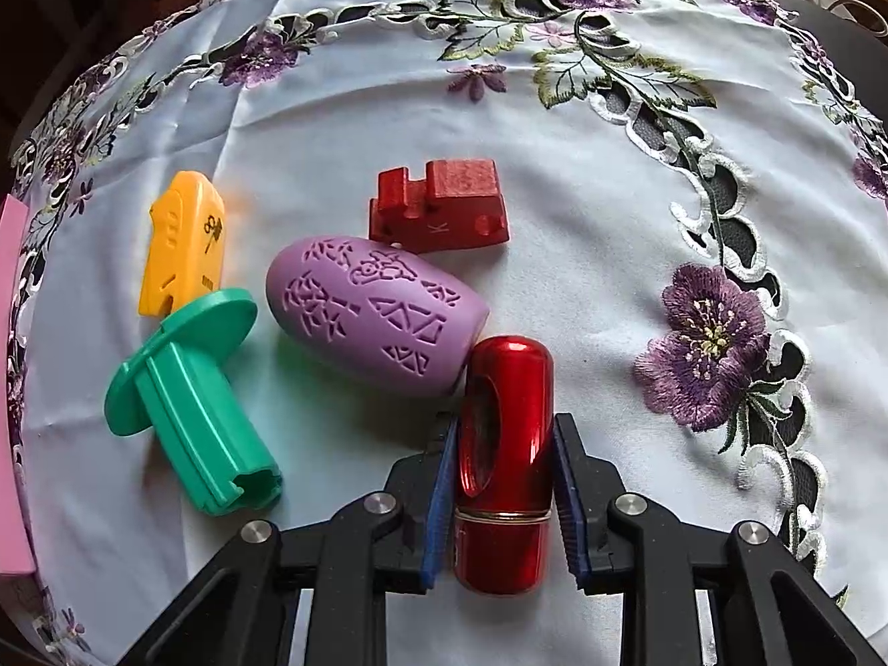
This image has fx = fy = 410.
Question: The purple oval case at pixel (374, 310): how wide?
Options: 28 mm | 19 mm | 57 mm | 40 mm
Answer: 40 mm

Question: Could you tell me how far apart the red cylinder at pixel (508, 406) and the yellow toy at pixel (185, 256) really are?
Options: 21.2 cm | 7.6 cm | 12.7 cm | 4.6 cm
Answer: 12.7 cm

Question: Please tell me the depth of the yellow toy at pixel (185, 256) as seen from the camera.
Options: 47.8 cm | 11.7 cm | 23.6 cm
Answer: 11.7 cm

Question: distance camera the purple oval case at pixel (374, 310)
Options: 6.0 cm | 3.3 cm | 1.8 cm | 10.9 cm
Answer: 10.9 cm

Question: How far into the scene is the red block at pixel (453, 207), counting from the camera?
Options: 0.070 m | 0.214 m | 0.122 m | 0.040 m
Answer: 0.122 m

